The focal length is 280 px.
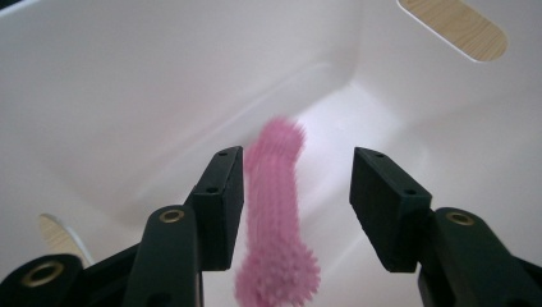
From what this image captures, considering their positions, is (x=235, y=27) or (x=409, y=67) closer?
(x=235, y=27)

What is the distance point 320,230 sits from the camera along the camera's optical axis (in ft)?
0.729

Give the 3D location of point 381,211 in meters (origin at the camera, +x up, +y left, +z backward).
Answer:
(-0.017, -0.032, -0.081)

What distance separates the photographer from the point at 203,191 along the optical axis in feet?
0.244

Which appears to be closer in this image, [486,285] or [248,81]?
[486,285]

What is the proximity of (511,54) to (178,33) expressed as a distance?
202 millimetres

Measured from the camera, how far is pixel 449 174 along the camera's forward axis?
0.719 ft

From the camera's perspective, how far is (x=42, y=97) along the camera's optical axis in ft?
0.387

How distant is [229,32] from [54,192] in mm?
132

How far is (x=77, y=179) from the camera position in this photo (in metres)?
0.150

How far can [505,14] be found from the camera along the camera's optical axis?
0.535ft

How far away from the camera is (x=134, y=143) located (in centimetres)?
18.3

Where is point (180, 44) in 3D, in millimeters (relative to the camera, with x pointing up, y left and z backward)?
(62, 51, -156)

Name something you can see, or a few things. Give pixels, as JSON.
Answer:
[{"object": "pink spiky rubber toy", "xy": [275, 216]}]

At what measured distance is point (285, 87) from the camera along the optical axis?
26.4 centimetres

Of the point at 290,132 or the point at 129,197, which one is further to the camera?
the point at 290,132

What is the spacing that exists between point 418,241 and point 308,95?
0.210m

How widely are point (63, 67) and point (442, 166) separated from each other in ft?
0.852
